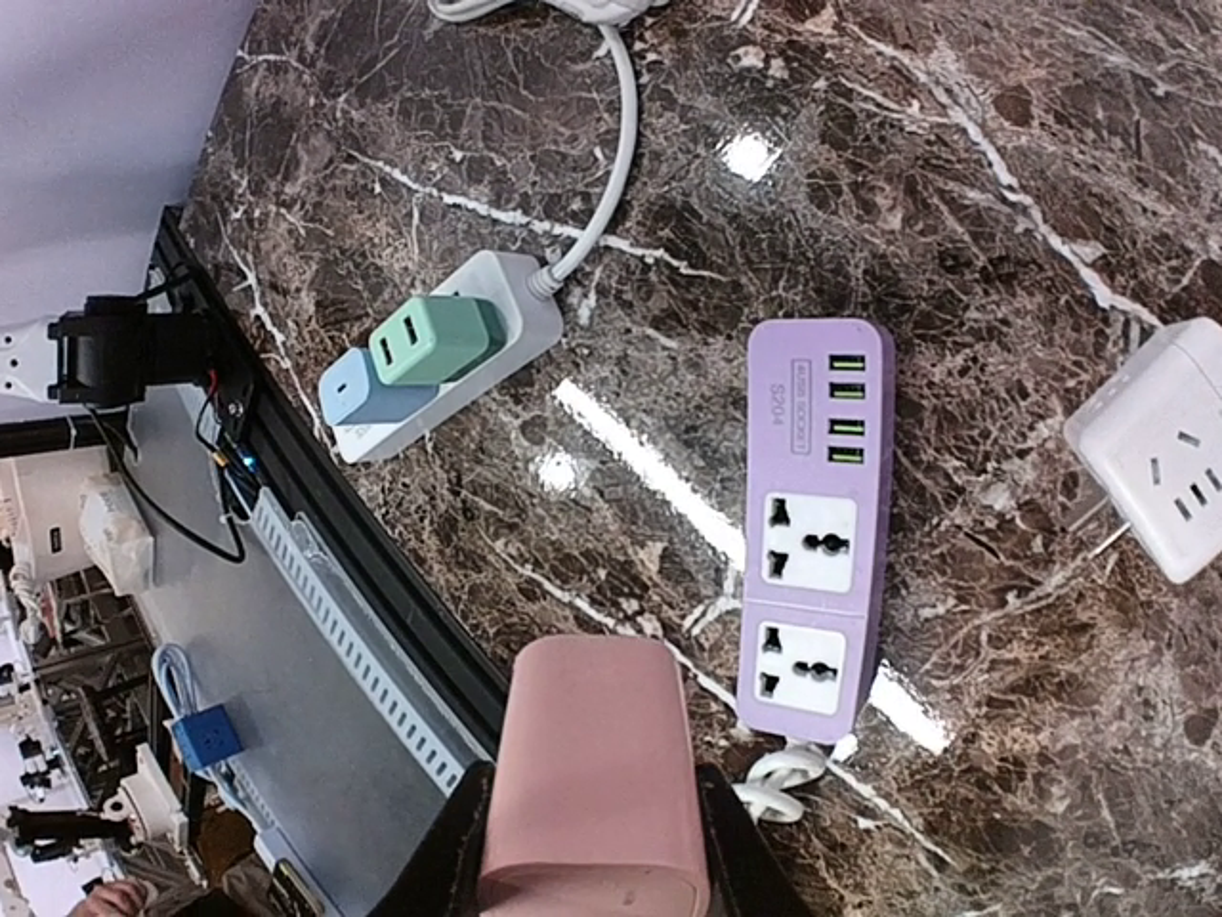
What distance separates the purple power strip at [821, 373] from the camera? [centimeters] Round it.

21 cm, roughly.

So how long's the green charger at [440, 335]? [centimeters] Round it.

Best guess, 6 cm.

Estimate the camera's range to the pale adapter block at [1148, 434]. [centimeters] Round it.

The depth is 13 cm.

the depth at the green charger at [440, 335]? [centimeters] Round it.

It's 25 cm away.

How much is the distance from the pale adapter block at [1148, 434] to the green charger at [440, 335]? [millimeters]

246 mm

